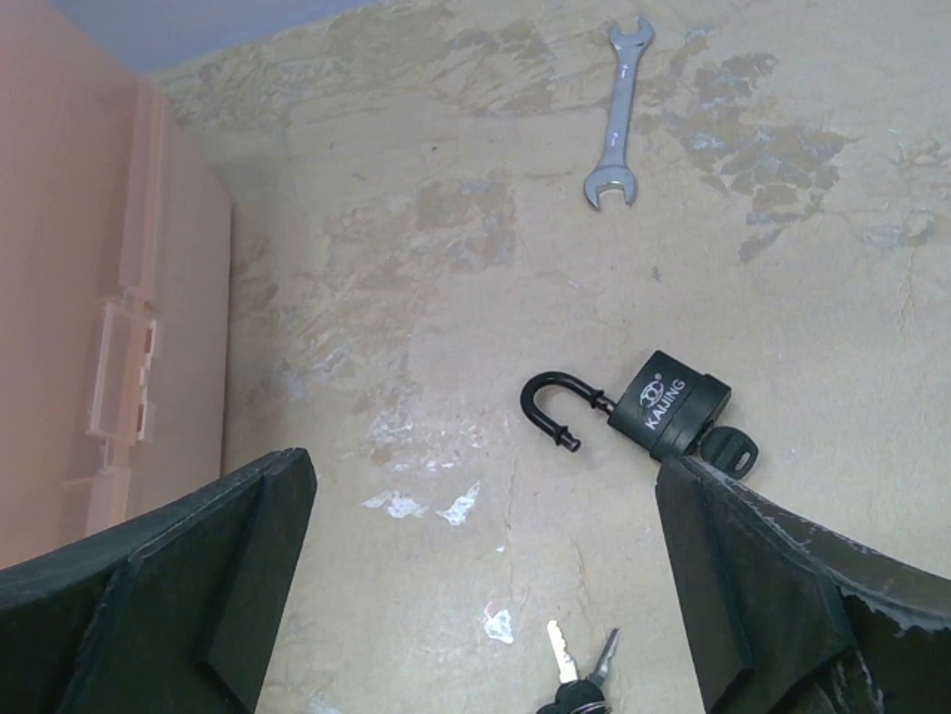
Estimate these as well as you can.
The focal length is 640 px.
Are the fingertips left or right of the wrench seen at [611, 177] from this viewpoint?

Left

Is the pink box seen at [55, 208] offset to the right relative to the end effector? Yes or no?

No

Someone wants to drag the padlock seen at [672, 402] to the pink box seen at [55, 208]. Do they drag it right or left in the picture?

Left

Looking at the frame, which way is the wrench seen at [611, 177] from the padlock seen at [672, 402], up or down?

Up

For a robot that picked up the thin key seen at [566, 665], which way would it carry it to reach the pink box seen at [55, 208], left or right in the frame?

Left

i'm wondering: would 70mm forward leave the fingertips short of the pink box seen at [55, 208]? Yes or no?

Yes

